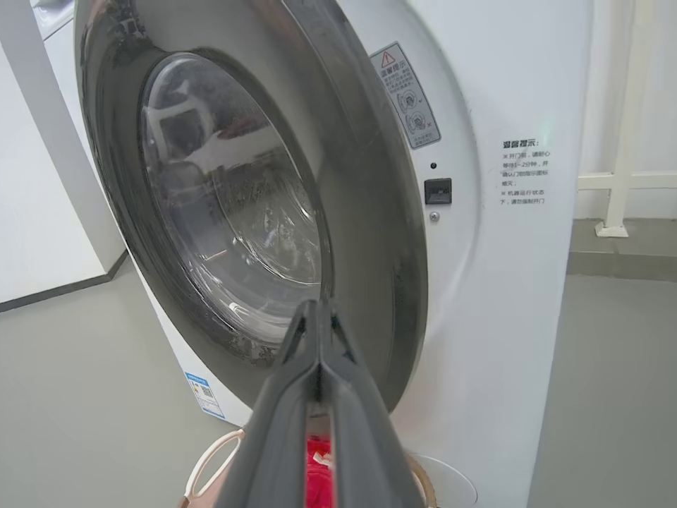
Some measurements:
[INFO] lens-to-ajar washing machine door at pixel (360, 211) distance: 21 centimetres.
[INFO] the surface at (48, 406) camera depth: 82 centimetres.
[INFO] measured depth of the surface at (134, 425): 72 centimetres.
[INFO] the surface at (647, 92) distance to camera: 96 centimetres.
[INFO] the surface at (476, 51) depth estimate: 25 centimetres.
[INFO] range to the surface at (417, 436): 43 centimetres.
